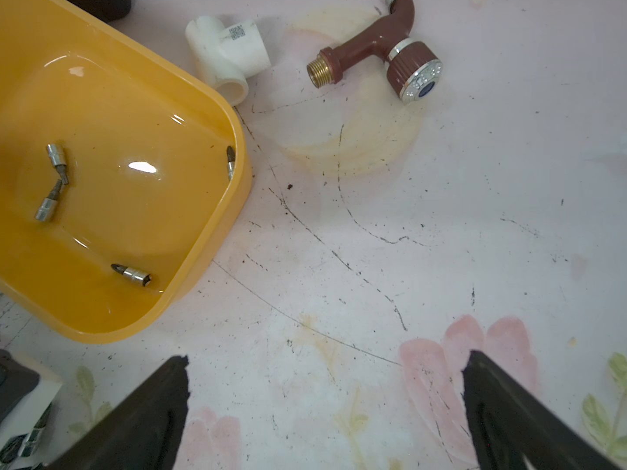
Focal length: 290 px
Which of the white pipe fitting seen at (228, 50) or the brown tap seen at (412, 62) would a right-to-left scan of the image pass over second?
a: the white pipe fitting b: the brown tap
a: the white pipe fitting
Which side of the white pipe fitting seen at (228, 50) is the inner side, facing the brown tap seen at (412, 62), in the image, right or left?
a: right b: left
a: right
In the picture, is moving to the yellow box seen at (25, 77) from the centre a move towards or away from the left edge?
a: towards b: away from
a: towards
